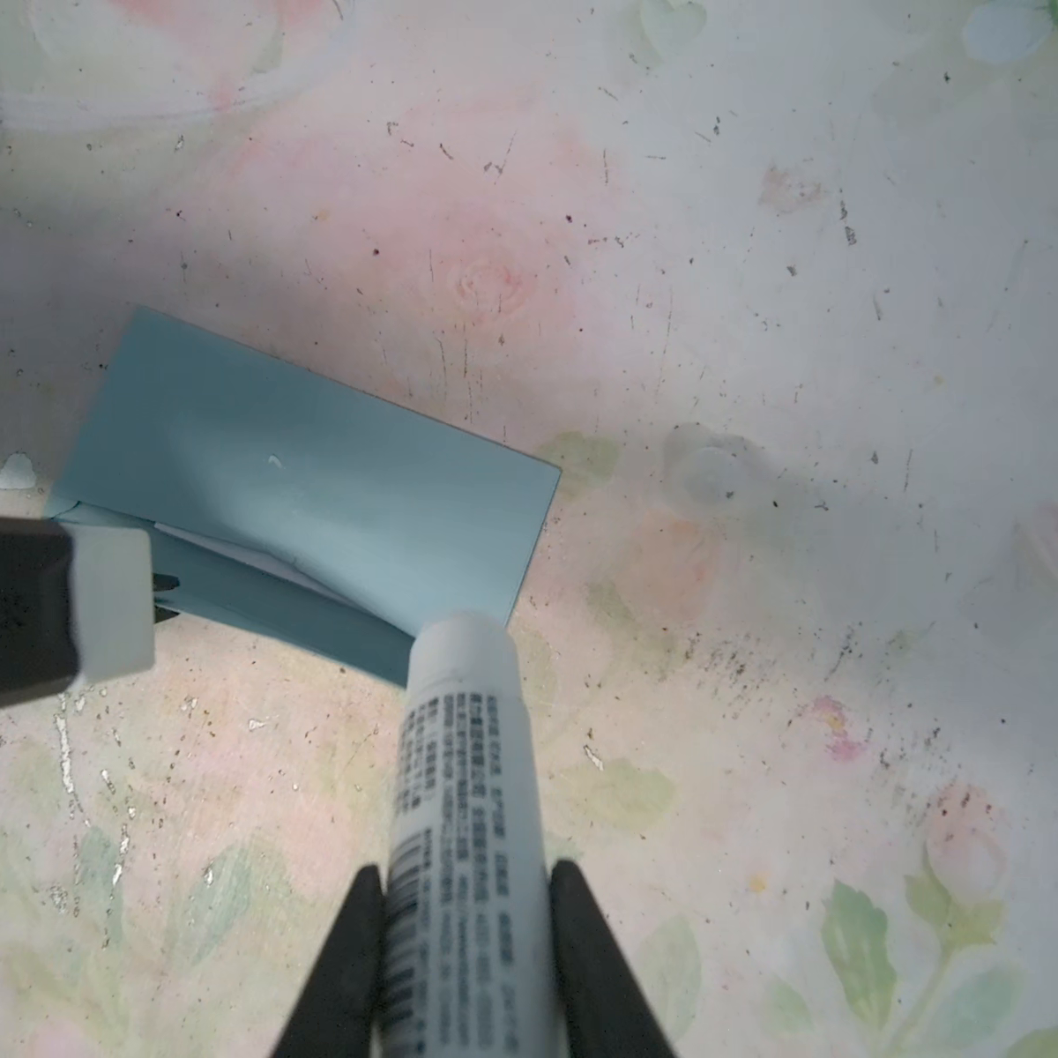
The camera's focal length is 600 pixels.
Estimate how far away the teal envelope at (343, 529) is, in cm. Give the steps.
Real span ≈ 21.7 cm
Endpoints: (82, 428), (515, 596)
Span in pixels = sqrt((515 - 82)^2 + (596 - 428)^2) = 464 px
Depth = focal length * real span / span in pixels = 600 * 21.7 / 464 = 28.1 cm
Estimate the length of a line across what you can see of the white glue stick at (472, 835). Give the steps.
Real span ≈ 2.1 cm
Endpoints: (392, 835), (541, 835)
Span in pixels = 541 - 392 = 149 px
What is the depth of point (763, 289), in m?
0.281
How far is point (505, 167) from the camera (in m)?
0.294
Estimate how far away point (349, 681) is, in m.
0.267
